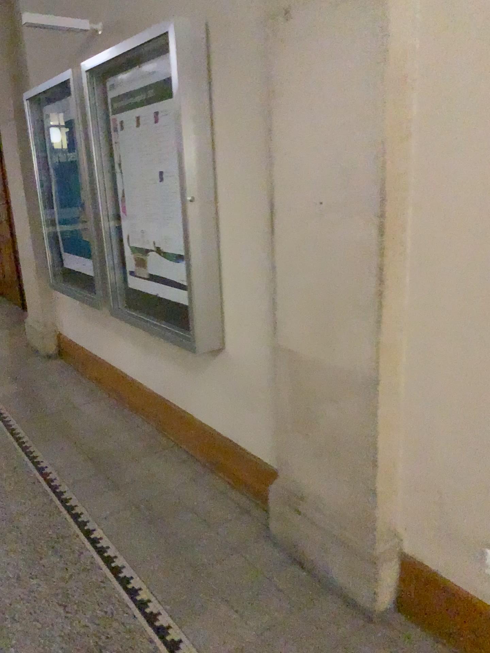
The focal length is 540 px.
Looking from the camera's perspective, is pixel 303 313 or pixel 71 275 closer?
pixel 303 313

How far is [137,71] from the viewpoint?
279 cm

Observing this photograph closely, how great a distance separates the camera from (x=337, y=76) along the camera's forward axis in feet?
5.41

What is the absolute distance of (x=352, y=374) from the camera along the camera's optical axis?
1.85 m

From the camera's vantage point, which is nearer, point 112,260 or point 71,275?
point 112,260

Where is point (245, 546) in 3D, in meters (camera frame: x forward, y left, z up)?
(2.33, 0.00, -0.98)

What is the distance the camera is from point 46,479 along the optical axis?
114 inches

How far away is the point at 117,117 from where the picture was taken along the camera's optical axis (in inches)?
119

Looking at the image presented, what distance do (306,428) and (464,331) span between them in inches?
29.8

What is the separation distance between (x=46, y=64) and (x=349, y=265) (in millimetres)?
3470

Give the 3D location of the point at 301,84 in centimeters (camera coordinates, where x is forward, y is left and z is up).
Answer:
(178, -19, 77)

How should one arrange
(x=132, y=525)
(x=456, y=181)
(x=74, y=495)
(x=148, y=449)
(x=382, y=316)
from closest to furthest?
(x=456, y=181), (x=382, y=316), (x=132, y=525), (x=74, y=495), (x=148, y=449)

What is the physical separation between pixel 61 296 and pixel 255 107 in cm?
305

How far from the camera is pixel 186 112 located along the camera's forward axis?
2316mm

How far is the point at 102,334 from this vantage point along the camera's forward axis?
4.14m

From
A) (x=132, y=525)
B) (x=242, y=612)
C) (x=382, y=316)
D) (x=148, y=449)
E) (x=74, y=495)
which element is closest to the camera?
(x=382, y=316)

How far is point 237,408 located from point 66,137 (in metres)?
2.38

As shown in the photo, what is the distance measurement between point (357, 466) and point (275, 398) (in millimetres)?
482

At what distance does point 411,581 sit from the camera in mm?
1903

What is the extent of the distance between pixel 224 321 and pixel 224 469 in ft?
2.62

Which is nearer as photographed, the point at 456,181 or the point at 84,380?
the point at 456,181

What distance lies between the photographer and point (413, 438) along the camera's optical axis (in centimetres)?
183

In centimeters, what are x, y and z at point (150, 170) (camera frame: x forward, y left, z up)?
(287, 50, 79)
